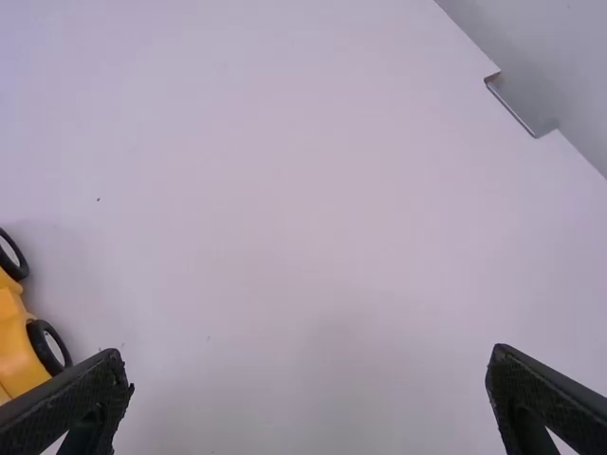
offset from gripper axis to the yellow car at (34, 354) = Left by 96mm and down by 23mm.
